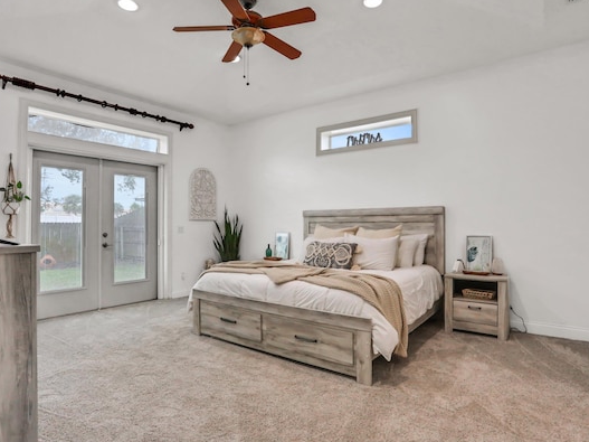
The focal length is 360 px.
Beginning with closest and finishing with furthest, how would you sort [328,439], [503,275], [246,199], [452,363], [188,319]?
[328,439] → [452,363] → [503,275] → [188,319] → [246,199]

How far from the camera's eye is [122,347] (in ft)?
10.6

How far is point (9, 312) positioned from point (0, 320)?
3 centimetres

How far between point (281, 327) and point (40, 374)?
1796 millimetres

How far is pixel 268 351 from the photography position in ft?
9.79

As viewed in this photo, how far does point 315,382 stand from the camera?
2479 millimetres

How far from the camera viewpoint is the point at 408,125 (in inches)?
175

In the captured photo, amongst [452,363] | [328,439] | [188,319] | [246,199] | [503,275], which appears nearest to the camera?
[328,439]

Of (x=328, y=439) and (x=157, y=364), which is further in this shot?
(x=157, y=364)

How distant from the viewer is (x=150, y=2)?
2.77 meters

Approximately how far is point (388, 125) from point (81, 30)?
135 inches

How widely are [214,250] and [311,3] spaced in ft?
13.3

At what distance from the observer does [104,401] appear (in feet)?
7.35

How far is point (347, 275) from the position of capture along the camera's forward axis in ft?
9.35

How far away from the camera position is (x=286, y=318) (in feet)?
9.42

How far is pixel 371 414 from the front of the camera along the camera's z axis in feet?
6.71

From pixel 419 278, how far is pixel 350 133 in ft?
7.85

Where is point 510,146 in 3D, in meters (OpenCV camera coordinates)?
(2.23, -0.77, 3.71)

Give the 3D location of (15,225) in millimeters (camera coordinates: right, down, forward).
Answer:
(-2939, 48, 3793)

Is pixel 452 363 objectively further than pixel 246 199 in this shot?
No

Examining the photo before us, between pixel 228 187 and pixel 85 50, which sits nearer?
pixel 85 50

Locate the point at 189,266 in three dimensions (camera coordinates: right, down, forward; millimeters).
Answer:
(-1612, 705, 5517)

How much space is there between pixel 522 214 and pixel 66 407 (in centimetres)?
414
